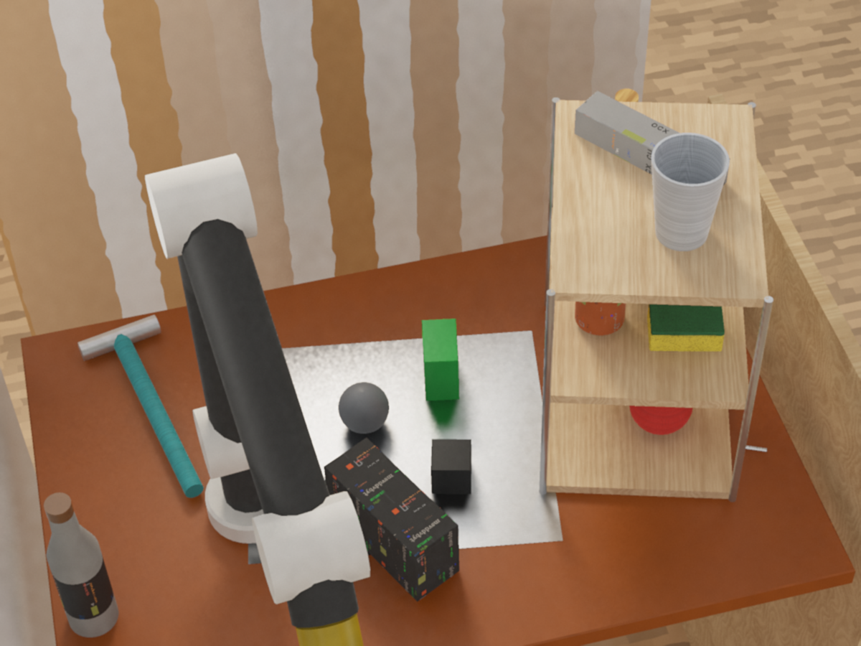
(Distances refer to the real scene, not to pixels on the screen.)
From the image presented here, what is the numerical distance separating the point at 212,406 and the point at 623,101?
66.7cm

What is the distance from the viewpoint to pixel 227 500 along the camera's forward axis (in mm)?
2113

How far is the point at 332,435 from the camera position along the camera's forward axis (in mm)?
2231

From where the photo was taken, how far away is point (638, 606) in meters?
2.050

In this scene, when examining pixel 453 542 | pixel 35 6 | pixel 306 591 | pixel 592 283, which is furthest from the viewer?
pixel 35 6

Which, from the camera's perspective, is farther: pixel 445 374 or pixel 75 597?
pixel 445 374

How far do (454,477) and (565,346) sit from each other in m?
0.223

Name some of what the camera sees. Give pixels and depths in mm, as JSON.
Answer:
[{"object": "box", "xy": [397, 519], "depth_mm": 2022}, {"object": "hammer", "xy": [146, 392], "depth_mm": 2254}]

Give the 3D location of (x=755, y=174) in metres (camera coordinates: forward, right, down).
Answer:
(1.998, 0.379, -0.173)

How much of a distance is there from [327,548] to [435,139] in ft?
3.472

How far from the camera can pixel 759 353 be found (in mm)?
1930

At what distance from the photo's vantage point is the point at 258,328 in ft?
5.533

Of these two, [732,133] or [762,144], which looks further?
[762,144]

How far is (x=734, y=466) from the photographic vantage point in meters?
2.097

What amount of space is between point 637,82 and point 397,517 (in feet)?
2.878

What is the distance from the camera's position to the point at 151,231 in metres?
2.554

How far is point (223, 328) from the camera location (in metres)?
1.684

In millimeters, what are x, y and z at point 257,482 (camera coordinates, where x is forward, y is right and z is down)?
(1662, -167, 155)
